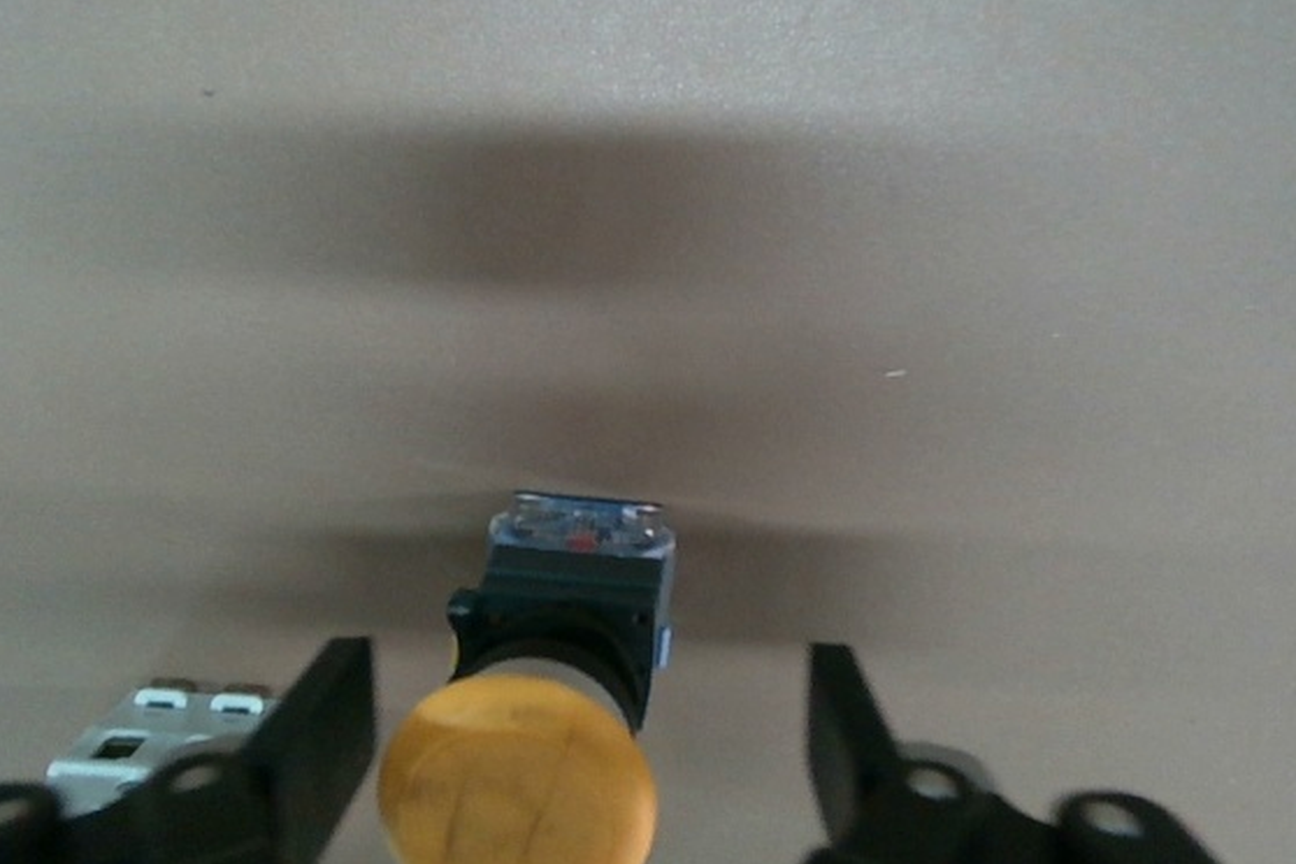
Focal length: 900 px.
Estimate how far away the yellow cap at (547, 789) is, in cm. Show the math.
Real size ~ 3.7 cm
Edges: (379, 789), (653, 789)
Size in the image = 653 - 379 = 274 px
Distance from the camera = focal length * real size / size in the image = 900 * 3.7 / 274 = 12.2 cm
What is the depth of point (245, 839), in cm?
9.9
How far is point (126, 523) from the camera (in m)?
0.194
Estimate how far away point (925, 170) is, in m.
0.175
